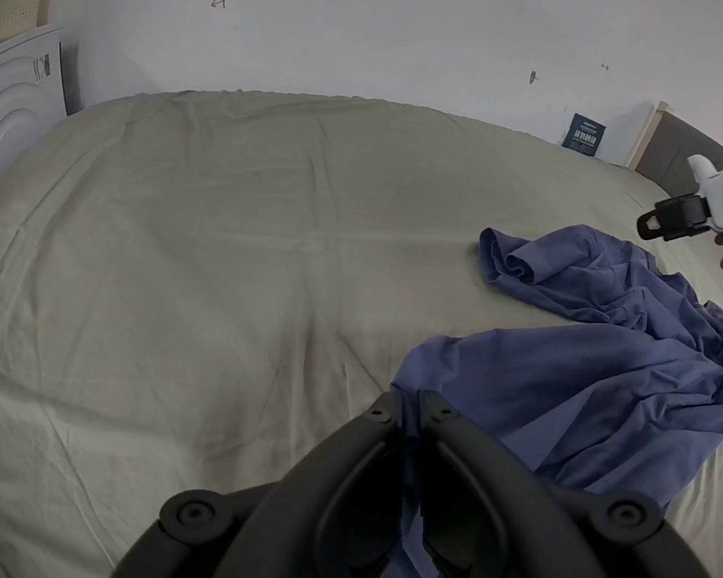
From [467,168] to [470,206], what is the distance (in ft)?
0.435

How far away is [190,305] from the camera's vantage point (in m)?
0.199

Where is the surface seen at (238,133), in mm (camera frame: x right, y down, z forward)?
(-209, -243, 416)

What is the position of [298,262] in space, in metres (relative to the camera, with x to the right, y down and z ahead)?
(-0.052, -0.021, 0.240)

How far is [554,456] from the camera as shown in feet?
0.433

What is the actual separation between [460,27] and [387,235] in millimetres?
780

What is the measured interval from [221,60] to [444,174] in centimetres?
78.4

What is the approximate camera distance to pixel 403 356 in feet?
0.639

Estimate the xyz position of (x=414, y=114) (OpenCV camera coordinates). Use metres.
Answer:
(0.116, -0.419, 0.624)

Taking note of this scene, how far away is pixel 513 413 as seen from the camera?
151 millimetres

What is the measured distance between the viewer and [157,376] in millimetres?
162

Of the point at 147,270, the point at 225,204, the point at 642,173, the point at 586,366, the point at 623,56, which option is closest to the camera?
the point at 586,366

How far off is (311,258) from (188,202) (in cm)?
16.1

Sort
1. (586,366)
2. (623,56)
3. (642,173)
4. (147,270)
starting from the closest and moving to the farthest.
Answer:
(586,366) → (147,270) → (623,56) → (642,173)

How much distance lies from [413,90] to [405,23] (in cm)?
20.4

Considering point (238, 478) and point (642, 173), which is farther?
point (642, 173)

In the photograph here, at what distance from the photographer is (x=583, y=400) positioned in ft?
0.455

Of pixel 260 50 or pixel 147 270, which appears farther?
pixel 260 50

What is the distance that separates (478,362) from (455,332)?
43 mm

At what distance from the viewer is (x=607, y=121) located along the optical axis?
2.370ft

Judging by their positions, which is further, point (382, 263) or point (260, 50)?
point (260, 50)

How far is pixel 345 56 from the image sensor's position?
2.163 feet

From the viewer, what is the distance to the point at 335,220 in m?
0.283
